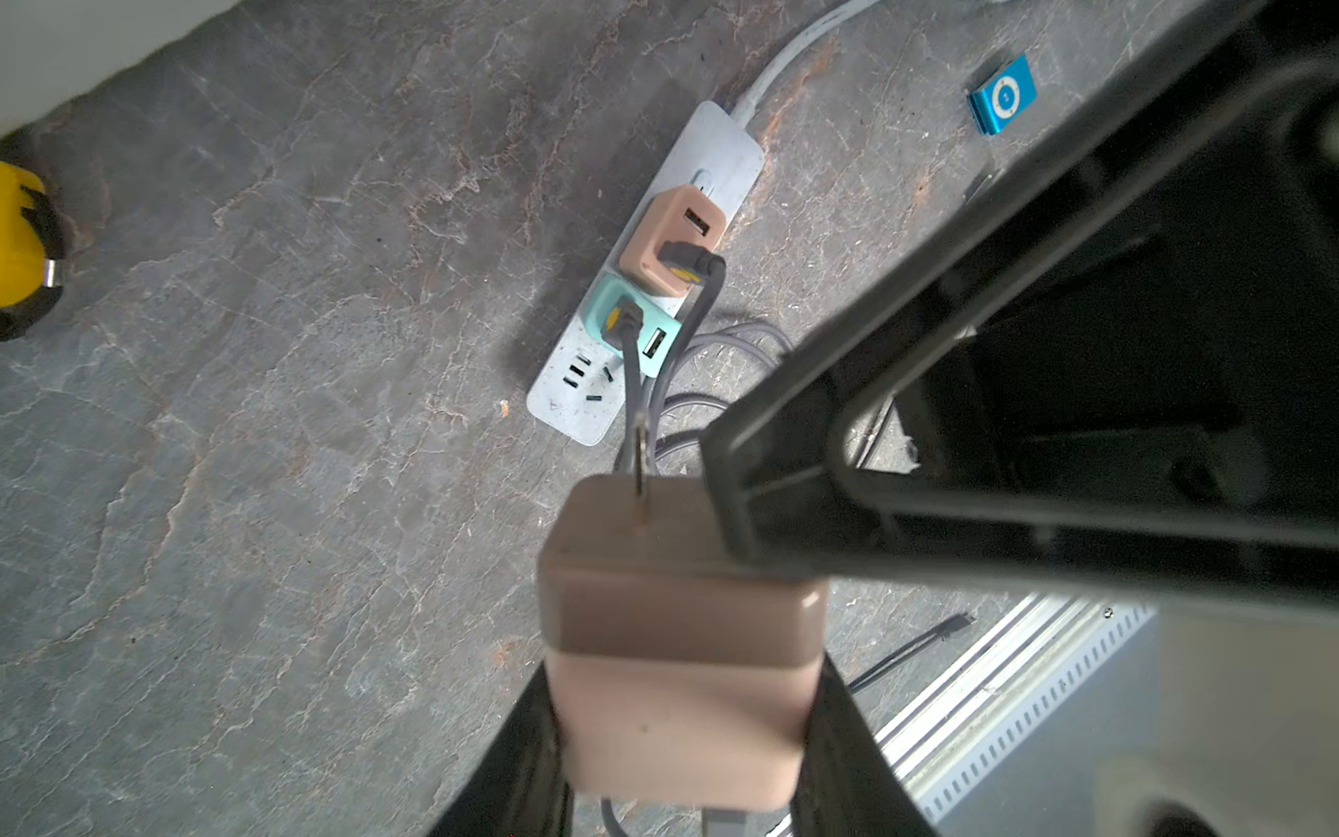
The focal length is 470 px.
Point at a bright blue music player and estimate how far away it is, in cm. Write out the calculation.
Location: (1004, 95)
Edge pixels: (976, 119), (1032, 76)
Size in pixels = sqrt((1032 - 976)^2 + (119 - 76)^2) = 71 px
True size ≈ 4.3 cm
Depth = focal length * true size / size in pixels = 470 * 4.3 / 71 = 28.5 cm
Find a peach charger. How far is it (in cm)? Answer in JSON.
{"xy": [657, 223], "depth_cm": 19.4}
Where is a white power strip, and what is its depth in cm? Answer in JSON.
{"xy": [573, 411], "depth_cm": 24.3}
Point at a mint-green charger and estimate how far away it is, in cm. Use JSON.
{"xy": [600, 297], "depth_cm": 19.4}
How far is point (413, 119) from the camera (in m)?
0.225
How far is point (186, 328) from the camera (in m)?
0.215
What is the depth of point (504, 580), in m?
0.276
